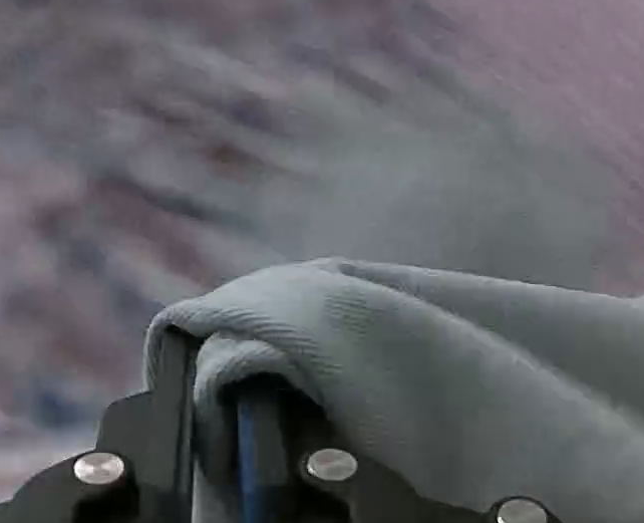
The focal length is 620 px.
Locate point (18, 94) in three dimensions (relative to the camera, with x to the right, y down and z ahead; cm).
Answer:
(-25.8, -14.0, 46.7)

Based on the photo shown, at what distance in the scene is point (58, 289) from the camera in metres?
0.422

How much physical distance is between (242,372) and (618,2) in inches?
15.95

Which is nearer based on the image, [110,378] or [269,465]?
[269,465]

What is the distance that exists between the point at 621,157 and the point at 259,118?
0.262m

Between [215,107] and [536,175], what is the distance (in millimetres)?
236

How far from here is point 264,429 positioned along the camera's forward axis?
88 mm

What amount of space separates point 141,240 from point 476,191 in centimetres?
24.0

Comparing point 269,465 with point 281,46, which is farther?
point 281,46

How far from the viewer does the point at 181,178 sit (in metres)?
0.438

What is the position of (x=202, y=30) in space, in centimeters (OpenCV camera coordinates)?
(-9.3, -18.4, 46.2)

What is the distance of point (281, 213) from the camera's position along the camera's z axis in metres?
0.421

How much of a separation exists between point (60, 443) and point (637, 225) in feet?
1.368

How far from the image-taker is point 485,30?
0.437 m

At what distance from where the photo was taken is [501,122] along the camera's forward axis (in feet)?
1.347

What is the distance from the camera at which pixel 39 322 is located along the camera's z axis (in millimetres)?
418

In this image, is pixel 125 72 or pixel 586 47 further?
pixel 125 72

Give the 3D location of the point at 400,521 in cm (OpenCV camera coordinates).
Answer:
(1.1, 3.2, 7.2)

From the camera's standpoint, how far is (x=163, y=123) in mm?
439

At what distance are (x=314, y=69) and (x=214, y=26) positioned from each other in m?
0.093

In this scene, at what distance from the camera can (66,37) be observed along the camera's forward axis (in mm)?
478

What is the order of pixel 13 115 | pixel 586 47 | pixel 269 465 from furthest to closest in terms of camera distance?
pixel 13 115, pixel 586 47, pixel 269 465

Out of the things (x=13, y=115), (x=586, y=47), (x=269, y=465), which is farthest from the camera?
(x=13, y=115)
